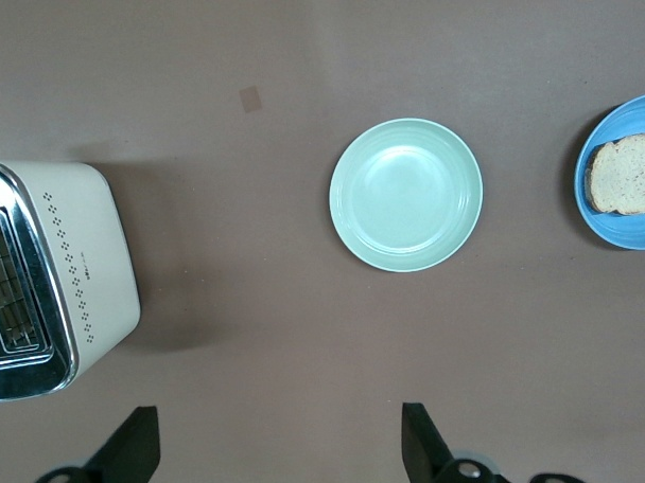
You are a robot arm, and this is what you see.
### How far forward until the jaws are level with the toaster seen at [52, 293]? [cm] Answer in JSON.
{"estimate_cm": 24}

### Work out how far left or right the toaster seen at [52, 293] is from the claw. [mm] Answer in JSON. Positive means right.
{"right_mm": -245}

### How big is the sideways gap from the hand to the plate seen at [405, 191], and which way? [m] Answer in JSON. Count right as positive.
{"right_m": 0.14}

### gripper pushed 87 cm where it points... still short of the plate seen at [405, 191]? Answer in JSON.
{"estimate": false}

